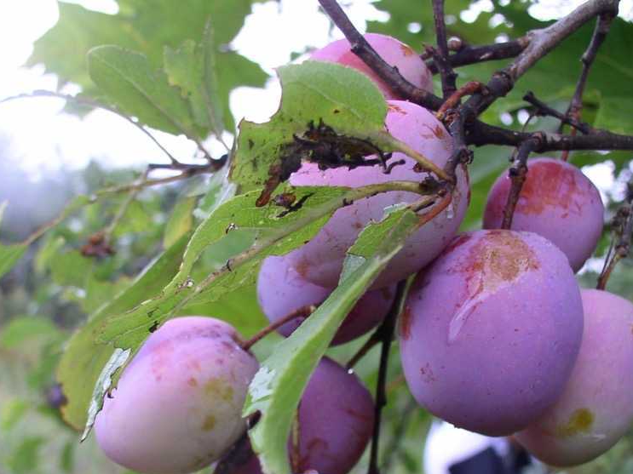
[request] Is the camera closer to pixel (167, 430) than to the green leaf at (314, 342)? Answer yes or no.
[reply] no
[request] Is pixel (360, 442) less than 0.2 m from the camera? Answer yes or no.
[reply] no
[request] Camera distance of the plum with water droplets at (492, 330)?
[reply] roughly 0.256 m
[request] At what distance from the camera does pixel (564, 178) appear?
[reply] roughly 0.283 m
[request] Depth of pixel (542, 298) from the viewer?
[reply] roughly 0.257 m
